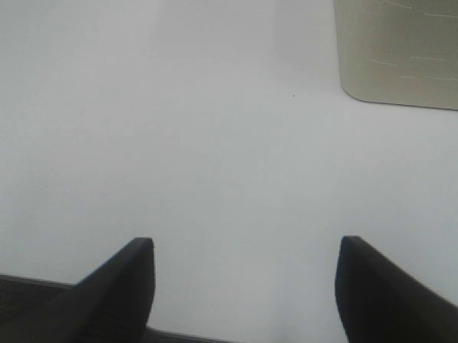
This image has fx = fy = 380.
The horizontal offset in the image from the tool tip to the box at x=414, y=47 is 17.3 centimetres to the right.
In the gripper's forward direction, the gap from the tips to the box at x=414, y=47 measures 29.4 centimetres.
